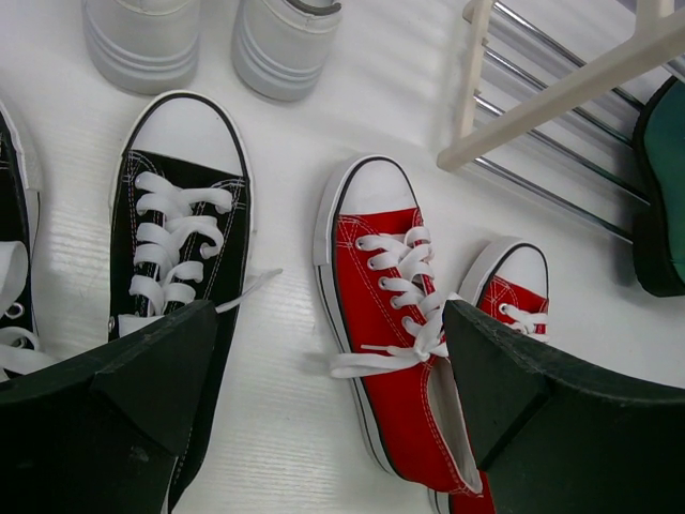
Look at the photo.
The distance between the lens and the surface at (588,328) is 0.447m.
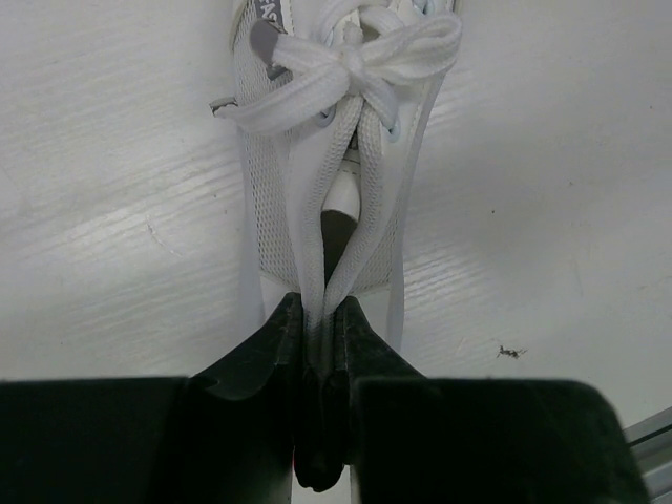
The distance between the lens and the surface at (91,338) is 0.177m.
